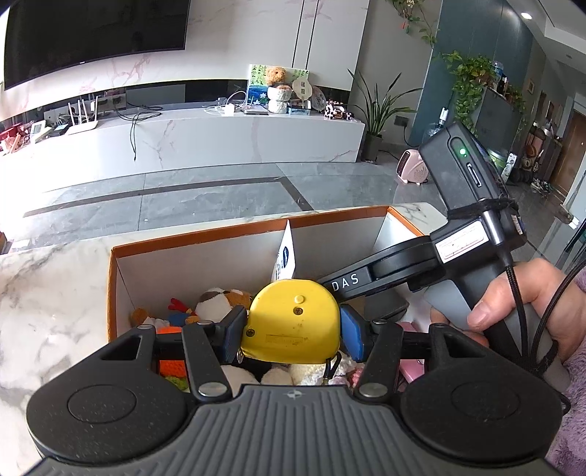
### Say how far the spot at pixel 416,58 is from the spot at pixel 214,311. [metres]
2.496

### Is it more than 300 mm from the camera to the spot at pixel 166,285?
no

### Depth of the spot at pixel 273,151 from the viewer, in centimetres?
164.5

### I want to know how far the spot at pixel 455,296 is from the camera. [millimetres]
168

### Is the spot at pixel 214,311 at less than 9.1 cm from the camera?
no

